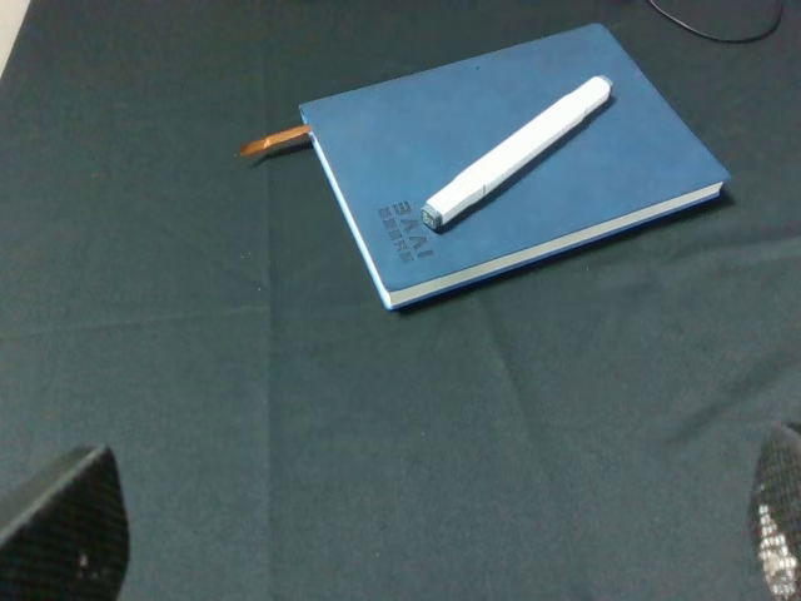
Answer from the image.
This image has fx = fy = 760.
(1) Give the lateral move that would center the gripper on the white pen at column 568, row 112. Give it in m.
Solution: right by 0.09 m
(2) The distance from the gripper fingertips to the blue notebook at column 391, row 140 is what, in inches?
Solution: approx. 14 in
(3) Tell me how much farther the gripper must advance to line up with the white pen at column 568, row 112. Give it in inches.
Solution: approx. 14 in
